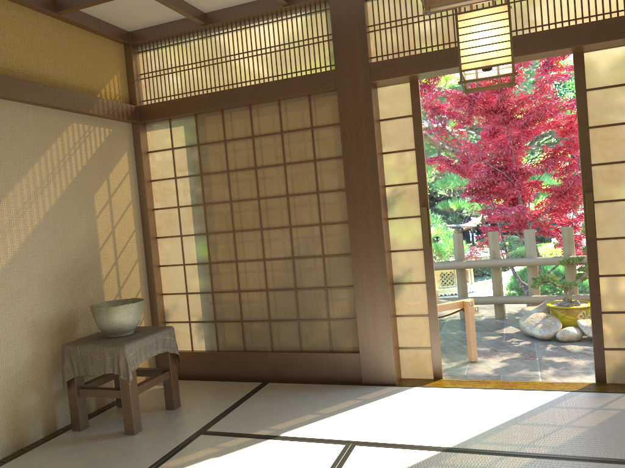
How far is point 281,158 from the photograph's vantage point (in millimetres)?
4287

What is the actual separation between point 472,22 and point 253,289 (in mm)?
2805

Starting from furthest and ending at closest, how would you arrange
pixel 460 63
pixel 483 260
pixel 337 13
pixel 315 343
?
pixel 483 260 → pixel 315 343 → pixel 337 13 → pixel 460 63

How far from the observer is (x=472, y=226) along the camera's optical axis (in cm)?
981

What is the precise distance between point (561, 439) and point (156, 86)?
3.97 metres

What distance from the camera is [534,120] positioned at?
661cm

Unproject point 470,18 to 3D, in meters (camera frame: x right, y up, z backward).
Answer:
(0.67, 0.91, -2.28)

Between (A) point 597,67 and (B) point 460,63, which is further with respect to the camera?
(A) point 597,67

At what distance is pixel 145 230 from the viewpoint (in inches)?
184

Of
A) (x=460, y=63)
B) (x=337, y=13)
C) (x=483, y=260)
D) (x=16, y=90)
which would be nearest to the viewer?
(x=460, y=63)

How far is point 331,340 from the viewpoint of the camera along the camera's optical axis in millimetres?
4235

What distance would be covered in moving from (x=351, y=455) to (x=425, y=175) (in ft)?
6.74

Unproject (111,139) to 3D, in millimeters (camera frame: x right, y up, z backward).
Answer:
(-1631, 767, -4403)

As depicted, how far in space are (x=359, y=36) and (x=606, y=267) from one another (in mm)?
2342

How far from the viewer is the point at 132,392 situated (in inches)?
136

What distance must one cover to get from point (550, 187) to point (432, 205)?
302 cm

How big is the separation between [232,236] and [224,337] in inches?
34.2

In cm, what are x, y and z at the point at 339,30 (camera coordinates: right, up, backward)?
(20, 149, -396)

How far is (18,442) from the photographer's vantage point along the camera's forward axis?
11.2 feet

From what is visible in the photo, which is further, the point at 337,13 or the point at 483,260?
the point at 483,260

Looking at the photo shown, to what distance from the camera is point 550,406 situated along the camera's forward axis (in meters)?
3.33

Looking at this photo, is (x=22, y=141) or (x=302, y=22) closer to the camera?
(x=22, y=141)

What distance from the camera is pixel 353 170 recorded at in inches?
157
